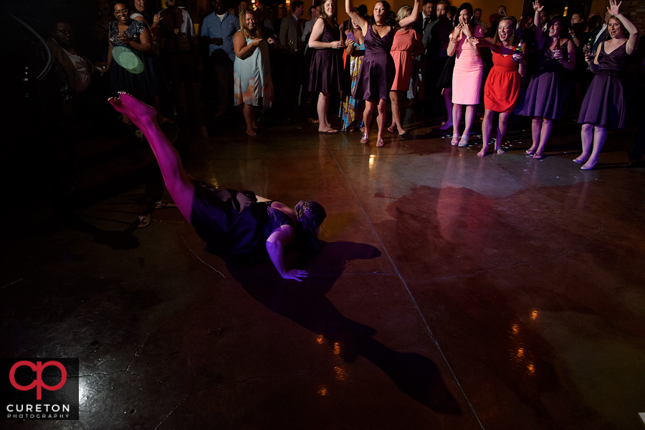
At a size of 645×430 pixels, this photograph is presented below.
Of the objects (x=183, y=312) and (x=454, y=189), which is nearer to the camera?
(x=183, y=312)

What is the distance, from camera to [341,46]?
5.55m

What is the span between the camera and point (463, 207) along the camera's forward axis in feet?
12.4

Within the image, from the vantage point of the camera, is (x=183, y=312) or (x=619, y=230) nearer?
(x=183, y=312)

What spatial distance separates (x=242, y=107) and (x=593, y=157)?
205 inches

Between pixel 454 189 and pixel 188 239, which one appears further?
pixel 454 189

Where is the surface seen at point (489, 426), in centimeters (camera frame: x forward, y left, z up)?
(173, -73, -93)

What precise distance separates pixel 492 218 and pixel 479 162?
1721 millimetres

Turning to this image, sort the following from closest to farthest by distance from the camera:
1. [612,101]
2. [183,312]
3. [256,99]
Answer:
1. [183,312]
2. [612,101]
3. [256,99]

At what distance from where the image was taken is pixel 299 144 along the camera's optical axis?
578 cm

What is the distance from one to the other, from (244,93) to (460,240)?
3994 mm

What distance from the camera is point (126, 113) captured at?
8.62ft

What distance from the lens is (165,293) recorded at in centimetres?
255

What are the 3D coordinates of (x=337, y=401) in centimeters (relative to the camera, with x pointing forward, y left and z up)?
(184, -7, -87)

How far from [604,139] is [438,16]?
10.6 feet

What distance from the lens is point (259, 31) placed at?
552 centimetres

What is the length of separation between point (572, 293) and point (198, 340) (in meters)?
2.34

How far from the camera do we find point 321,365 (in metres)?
2.03

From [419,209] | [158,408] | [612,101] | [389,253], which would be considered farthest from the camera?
[612,101]

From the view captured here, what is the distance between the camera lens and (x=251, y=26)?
5414 millimetres

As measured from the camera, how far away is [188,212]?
2.58m

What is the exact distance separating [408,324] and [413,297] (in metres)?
0.26

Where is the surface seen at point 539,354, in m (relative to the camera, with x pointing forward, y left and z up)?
(2.10, -1.15, -0.74)
